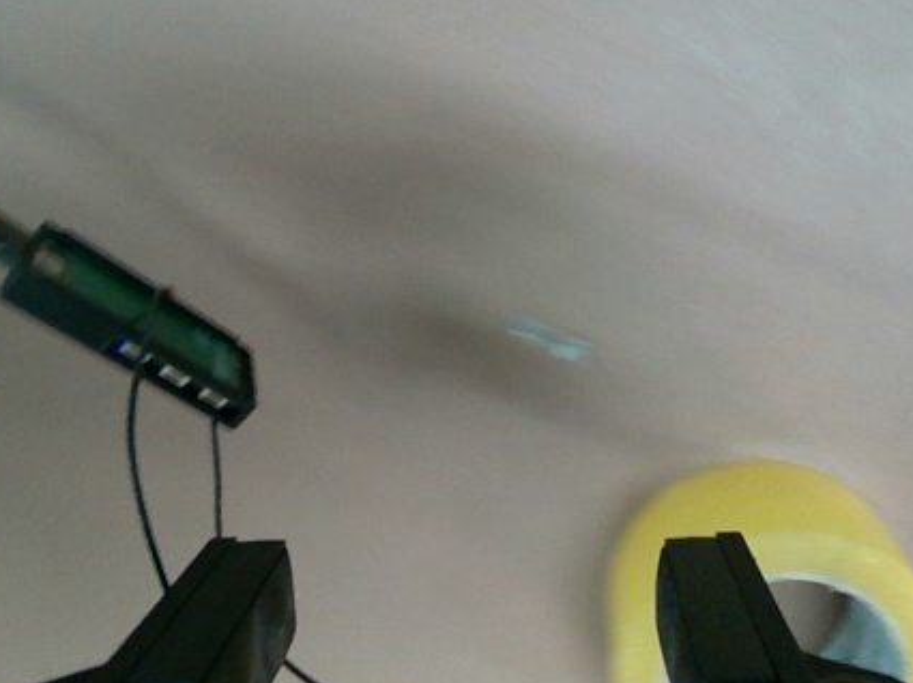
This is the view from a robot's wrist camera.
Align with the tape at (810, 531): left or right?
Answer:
right
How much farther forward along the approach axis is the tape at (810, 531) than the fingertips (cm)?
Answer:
9.3 cm
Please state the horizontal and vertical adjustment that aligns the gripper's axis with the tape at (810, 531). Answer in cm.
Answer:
right: 9.8 cm and down: 2.9 cm
